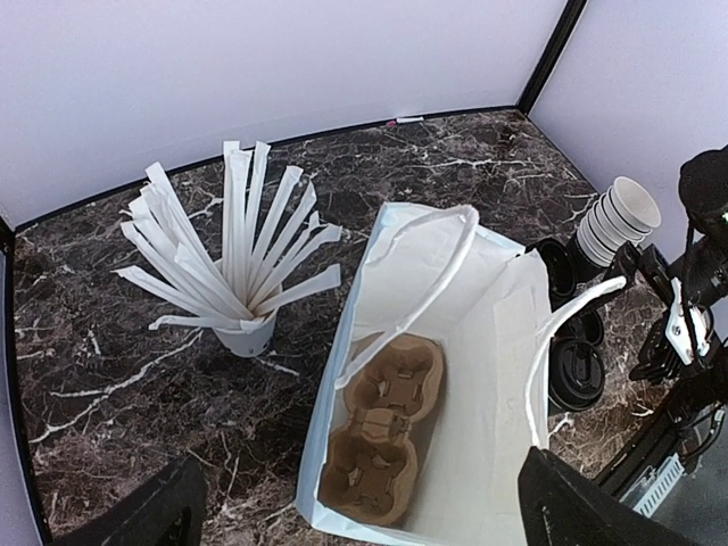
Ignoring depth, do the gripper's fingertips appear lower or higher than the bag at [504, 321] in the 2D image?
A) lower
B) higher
A)
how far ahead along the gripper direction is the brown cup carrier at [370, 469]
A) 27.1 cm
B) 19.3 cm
B)
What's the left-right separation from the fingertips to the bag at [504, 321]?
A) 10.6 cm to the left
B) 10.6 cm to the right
B)
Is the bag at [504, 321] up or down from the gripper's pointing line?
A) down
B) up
A)
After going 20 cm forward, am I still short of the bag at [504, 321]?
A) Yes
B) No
B)
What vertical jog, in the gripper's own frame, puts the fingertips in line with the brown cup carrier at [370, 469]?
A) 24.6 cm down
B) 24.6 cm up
A)
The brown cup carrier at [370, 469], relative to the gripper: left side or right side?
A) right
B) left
A)
